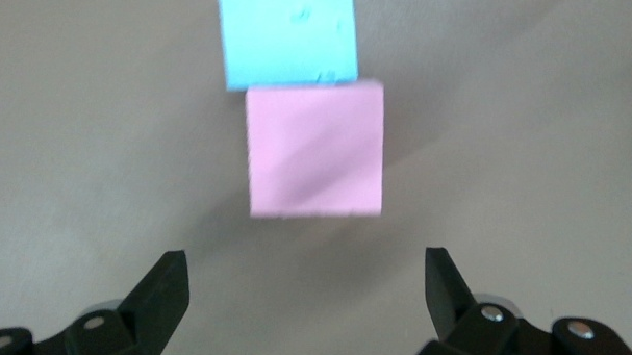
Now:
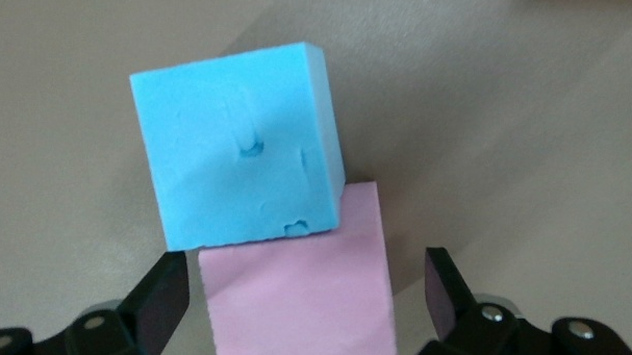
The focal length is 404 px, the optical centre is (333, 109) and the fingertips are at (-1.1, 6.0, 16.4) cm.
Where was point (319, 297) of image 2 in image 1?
[334, 131]
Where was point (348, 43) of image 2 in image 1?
out of view
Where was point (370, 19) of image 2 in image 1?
out of view
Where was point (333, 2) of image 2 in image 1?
out of view
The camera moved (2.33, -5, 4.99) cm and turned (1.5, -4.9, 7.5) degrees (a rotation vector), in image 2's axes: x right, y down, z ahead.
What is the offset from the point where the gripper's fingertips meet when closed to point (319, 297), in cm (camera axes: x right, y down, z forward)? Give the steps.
Same point in image 1: (334, 131)
Lens distortion: small
With the camera's turn undone = (334, 131) rotated by (-1.5, 4.9, -7.5) degrees = (372, 139)
Disparity in y = 139 − 297 = -158 px
Pixels from centre = 139 − 109 = 30 px
Depth = (focal length × move down − pixels from centre × move ahead) ÷ disparity = (404 × (-5) − 30 × 4.99) ÷ (-158) = (-2020 − 149.7) ÷ (-158) = -2169.7 ÷ (-158) = 13.7 cm
Right of the camera = (x − centre x) × depth ÷ focal length = (319 − 333) × 13.7 ÷ 404 = -0.5 cm
Down from the camera = (y − centre y) × depth ÷ focal length = (297 − 109) × 13.7 ÷ 404 = 6.4 cm
From the fingertips = (right, down, depth) − fingertips = (-0.5, 6.4, 13.7) − (-1.1, 6.0, 16.4) = (0.6, 0.4, -2.7) cm
If I closed now, would that point be between the fingertips? maybe
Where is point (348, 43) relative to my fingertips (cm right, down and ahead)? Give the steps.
Same point in image 1: out of view, so can't triangulate
Estimated depth ≈ 18.3 cm
Right of the camera = (x − centre x) × depth ÷ focal length = (348 − 333) × 18.3 ÷ 404 = 0.7 cm
Down from the camera = (y − centre y) × depth ÷ focal length = (43 − 109) × 18.3 ÷ 404 = -3.0 cm
From the fingertips = (right, down, depth) − fingertips = (0.7, -3.0, 18.3) − (-1.1, 6.0, 16.4) = (1.8, -9.0, 1.9) cm
If I closed now, would that point be between the fingertips? no
